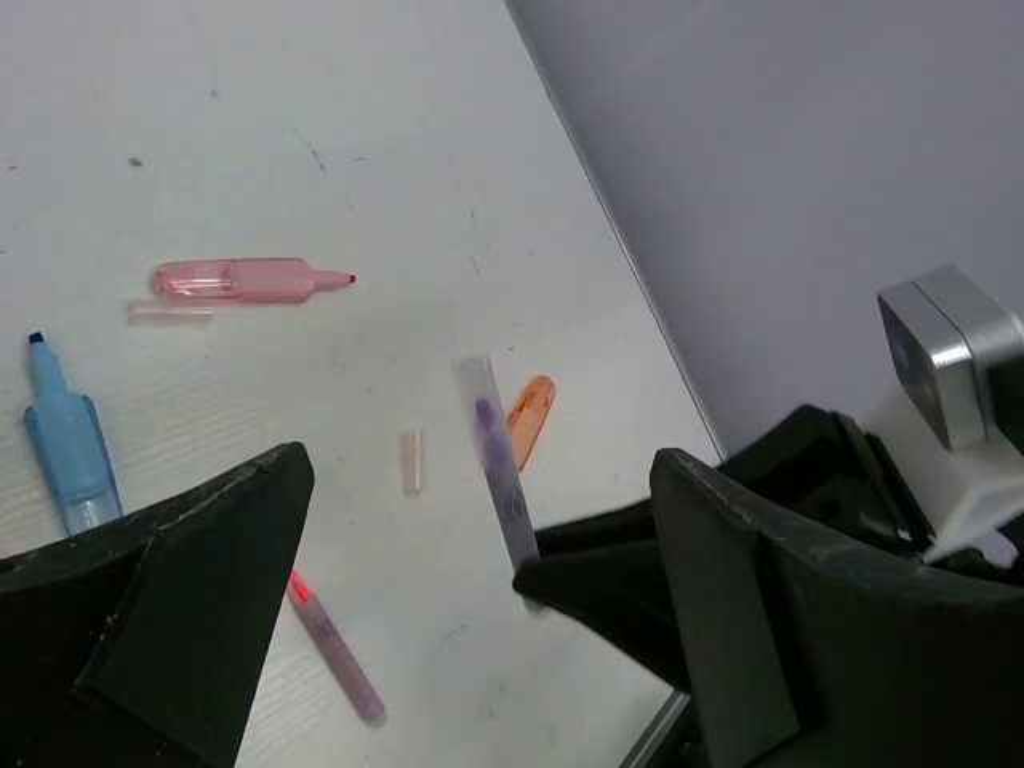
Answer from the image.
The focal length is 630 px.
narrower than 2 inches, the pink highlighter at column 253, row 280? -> Yes.
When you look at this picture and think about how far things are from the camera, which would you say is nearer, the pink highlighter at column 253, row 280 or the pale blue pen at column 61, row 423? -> The pale blue pen.
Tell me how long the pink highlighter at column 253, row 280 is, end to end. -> 5 inches.
